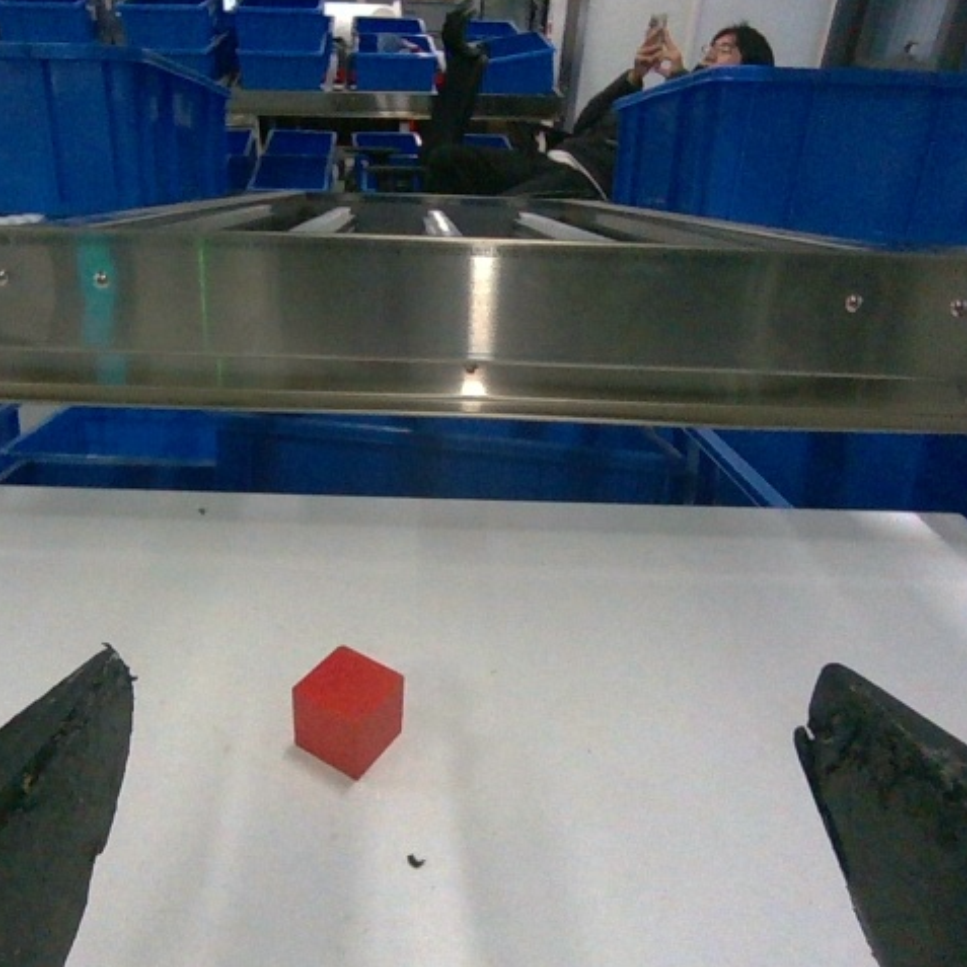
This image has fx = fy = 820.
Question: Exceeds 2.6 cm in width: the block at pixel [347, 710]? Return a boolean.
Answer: True

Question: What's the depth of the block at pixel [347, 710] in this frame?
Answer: 334 mm

